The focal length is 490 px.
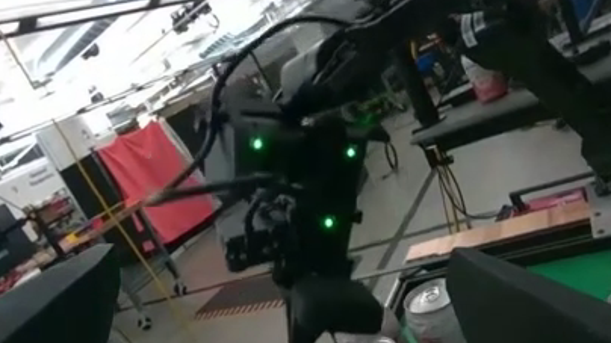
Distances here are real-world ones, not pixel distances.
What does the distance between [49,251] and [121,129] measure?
1743mm

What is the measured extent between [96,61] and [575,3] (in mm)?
4518

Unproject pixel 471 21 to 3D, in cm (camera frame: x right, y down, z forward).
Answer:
(17.5, -16.1, 55.6)

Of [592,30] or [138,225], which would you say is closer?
[592,30]

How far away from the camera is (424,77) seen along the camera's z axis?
126.2 cm

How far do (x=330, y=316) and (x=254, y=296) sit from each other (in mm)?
3287

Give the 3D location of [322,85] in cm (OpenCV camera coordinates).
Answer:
(1.2, -6.5, 37.6)

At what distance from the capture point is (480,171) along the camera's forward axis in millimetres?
3501

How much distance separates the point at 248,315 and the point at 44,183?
2469 mm

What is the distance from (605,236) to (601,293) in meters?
0.103

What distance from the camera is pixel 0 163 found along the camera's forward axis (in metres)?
4.155

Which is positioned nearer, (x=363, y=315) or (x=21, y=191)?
(x=363, y=315)

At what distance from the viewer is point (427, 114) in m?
1.265

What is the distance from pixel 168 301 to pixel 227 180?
169.82 inches

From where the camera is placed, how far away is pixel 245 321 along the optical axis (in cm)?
319.9

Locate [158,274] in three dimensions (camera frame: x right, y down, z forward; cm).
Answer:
(-148.5, 103.3, 474.6)

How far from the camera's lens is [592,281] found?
65.8cm

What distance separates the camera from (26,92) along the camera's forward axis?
432.8 cm

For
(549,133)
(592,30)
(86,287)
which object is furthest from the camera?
(549,133)

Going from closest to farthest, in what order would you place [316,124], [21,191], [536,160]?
[316,124]
[536,160]
[21,191]

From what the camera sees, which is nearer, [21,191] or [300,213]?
[300,213]

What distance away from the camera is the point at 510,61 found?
1.877 ft

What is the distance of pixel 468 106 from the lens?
1215 mm
